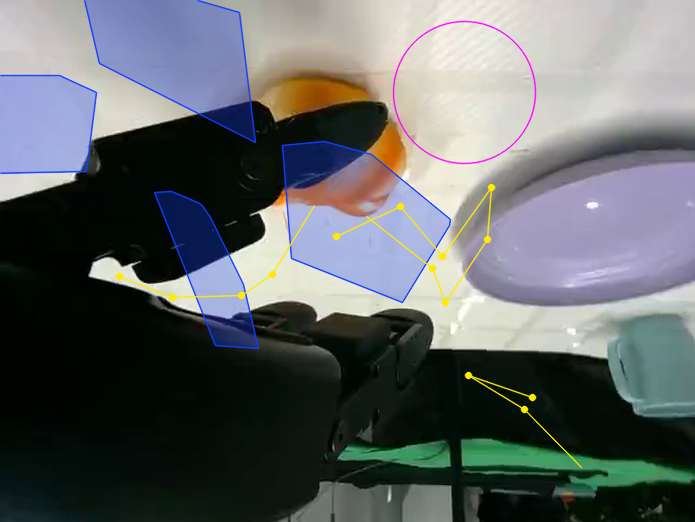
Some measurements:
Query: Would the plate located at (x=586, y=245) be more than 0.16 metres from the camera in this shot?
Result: yes
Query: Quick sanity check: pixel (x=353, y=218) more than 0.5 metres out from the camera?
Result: no
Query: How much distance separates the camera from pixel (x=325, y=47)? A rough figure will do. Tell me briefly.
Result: Approximately 0.20 metres.
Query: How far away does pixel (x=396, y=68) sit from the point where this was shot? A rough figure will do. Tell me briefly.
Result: Depth: 0.21 metres.
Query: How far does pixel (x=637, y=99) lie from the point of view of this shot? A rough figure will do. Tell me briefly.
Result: Somewhere near 0.22 metres.
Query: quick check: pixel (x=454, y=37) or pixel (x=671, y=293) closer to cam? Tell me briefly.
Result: Pixel (x=454, y=37) is nearer.
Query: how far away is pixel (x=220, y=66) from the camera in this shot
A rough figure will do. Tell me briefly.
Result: Approximately 0.21 metres.
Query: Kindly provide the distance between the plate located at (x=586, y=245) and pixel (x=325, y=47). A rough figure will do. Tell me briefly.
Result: Roughly 0.26 metres in a straight line.
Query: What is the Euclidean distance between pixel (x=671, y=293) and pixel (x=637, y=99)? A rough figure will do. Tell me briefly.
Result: 0.28 metres or so.
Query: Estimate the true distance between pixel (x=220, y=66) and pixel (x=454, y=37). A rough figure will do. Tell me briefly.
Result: Roughly 0.11 metres in a straight line.
